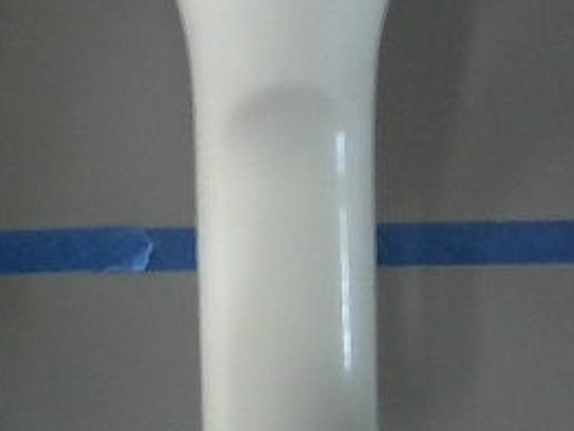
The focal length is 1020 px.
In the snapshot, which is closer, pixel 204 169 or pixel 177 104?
pixel 204 169

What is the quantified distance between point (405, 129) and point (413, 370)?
0.056 m

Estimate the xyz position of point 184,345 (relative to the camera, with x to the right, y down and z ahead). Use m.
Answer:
(-0.021, 0.027, 0.214)

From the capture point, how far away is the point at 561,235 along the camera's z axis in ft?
0.698

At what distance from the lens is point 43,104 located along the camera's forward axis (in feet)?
0.612

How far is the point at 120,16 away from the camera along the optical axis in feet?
0.593

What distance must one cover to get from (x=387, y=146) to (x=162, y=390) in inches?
2.79

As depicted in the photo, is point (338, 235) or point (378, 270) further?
point (378, 270)

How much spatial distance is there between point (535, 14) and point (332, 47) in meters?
0.075

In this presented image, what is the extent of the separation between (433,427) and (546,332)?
32 millimetres

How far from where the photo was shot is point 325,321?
13.4 cm

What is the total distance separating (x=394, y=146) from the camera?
0.199 metres

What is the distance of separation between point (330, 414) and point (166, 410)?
0.093m

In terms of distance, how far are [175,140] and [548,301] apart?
0.281 ft

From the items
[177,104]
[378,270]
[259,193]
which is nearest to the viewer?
[259,193]

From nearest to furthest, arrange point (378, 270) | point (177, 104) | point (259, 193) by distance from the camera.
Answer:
1. point (259, 193)
2. point (177, 104)
3. point (378, 270)

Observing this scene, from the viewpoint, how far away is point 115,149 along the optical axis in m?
0.192

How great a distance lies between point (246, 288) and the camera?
0.436 ft

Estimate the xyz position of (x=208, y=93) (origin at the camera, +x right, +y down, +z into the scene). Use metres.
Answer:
(-0.010, -0.016, 0.132)

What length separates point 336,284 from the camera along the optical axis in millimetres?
134

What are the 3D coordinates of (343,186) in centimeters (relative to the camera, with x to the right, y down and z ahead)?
(0.7, -0.4, 13.3)

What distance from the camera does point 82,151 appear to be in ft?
0.629

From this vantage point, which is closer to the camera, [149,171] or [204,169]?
[204,169]
